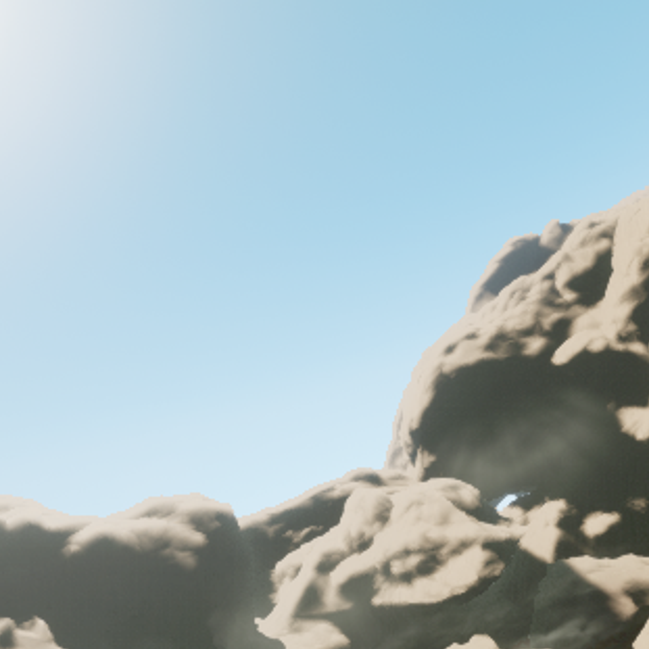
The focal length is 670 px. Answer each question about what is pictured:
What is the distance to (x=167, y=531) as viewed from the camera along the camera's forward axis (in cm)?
8011

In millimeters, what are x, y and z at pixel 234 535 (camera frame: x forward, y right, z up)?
(81417, -9502, -24775)

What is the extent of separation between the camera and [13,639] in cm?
5916

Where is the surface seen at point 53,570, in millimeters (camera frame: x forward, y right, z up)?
(71211, -25210, -24071)

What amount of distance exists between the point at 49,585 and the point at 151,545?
11.0 m

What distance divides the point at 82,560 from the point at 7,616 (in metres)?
10.4

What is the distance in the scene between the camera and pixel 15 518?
250 feet

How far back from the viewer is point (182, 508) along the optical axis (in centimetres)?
8430

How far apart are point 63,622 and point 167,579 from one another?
11557 mm

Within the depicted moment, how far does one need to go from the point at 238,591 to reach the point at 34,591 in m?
20.0

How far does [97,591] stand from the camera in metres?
71.5

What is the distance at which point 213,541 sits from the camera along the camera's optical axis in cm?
7980

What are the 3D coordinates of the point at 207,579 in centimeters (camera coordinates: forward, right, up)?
(7512, -1155, -2739)

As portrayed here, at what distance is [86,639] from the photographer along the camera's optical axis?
64857 millimetres

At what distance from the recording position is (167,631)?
7022 centimetres

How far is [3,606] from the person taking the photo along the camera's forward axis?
64.8 m
